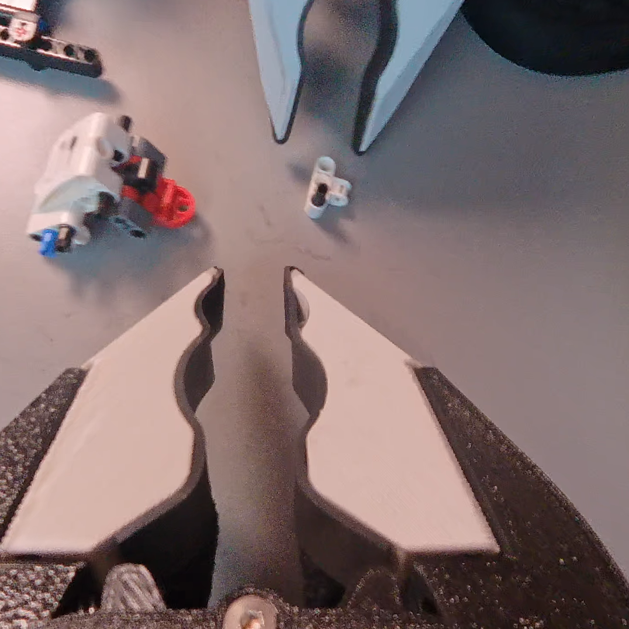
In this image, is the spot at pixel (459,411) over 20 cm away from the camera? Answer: no
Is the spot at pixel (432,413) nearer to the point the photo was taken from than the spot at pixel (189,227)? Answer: yes
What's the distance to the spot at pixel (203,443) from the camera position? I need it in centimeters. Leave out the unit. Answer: 7.8
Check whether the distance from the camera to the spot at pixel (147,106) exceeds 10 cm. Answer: yes
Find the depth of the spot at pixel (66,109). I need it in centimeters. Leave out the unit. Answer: 17.7
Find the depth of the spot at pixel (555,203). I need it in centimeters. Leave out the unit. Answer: 21.3
